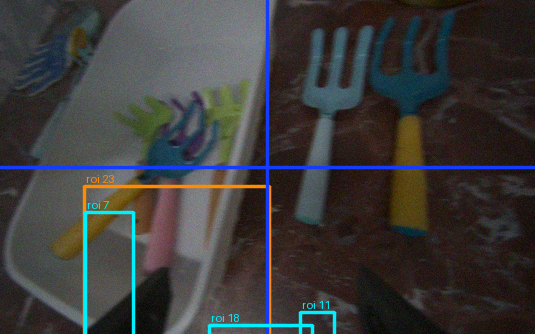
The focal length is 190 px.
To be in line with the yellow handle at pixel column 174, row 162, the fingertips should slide 0.110 m to the left.
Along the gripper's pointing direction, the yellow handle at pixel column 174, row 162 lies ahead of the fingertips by 0.148 m.
